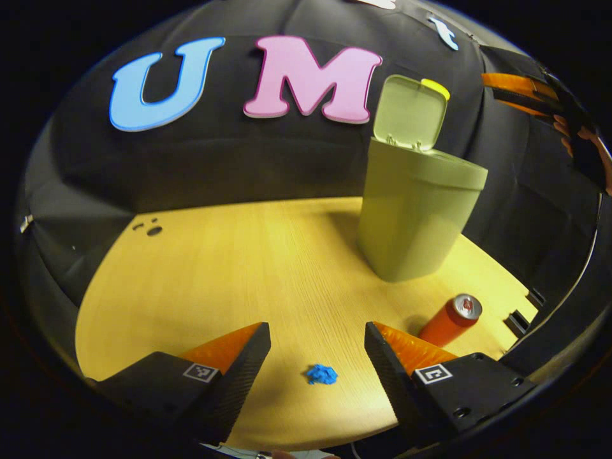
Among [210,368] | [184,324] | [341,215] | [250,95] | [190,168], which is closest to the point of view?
[210,368]

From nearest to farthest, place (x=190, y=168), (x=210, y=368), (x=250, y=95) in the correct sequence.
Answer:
(x=210, y=368)
(x=250, y=95)
(x=190, y=168)

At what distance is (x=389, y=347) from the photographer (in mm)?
93

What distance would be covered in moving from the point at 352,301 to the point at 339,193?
17.25 inches

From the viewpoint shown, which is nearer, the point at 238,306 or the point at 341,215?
the point at 238,306

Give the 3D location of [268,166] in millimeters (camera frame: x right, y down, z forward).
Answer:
(-105, -199, 536)

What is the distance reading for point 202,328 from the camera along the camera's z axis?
0.824 feet

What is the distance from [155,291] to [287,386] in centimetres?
29.7

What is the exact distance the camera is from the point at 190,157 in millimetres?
447

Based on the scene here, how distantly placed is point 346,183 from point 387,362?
61.9 cm

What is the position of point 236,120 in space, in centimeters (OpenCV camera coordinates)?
(-17.5, -30.5, 41.5)

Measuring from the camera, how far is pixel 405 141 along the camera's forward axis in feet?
1.278

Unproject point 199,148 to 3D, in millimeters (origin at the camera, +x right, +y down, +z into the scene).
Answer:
(-275, -236, 438)

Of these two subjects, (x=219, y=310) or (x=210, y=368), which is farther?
(x=219, y=310)

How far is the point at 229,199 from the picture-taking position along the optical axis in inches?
22.75

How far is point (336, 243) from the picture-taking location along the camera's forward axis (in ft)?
1.555

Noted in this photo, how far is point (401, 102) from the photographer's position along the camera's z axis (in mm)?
319

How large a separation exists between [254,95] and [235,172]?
242mm

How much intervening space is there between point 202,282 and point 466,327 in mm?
439

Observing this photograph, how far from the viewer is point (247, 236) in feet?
1.550

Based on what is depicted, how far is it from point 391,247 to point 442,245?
0.376ft

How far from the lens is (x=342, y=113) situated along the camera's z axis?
46.3 centimetres

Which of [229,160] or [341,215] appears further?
[341,215]
